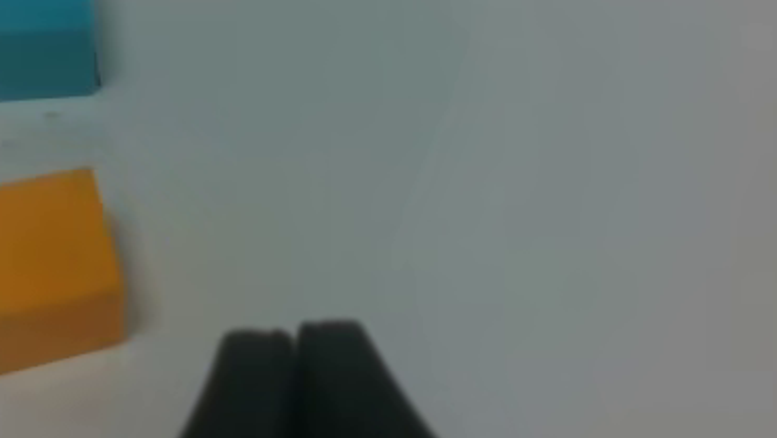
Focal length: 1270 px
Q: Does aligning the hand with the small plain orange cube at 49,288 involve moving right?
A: No
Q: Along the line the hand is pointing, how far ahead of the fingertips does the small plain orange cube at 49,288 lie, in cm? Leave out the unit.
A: 20.3
